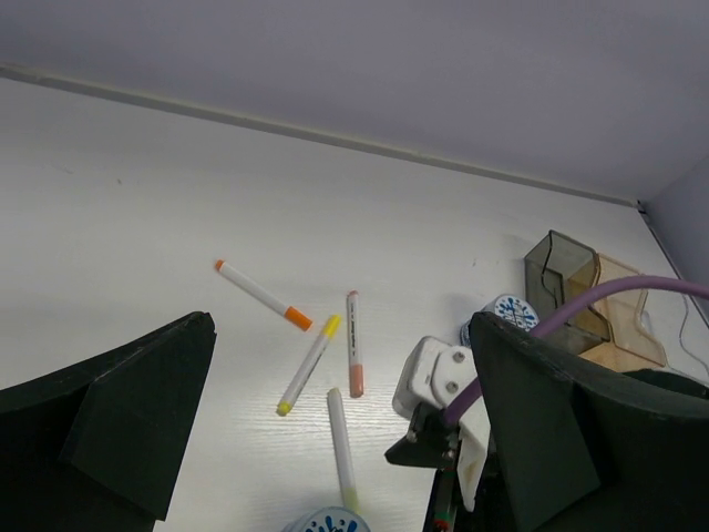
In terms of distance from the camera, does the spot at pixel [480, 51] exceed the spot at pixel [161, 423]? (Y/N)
Y
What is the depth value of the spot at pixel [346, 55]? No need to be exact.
approx. 593 mm
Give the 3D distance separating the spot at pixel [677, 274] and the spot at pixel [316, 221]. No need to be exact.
approx. 706 mm
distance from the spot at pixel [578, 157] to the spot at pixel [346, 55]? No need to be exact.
approx. 482 mm
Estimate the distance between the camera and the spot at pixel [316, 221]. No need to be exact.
approx. 559 mm
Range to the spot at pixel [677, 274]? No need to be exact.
approx. 809 mm
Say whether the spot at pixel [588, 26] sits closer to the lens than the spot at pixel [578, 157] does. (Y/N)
Y
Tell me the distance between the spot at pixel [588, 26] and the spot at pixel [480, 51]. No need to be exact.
approx. 148 mm
